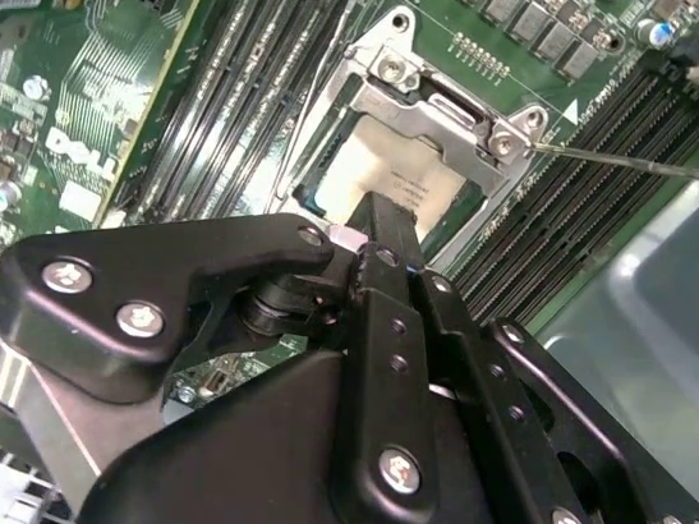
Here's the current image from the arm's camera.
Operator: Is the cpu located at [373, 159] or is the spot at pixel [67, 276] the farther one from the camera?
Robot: the cpu located at [373, 159]
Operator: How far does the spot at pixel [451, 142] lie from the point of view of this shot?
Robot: 0.166 m
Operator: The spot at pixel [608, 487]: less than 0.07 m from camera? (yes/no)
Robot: no
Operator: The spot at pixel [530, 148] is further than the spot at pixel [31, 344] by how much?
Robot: 0.110 m
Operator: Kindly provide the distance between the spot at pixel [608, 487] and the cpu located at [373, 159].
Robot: 0.119 m
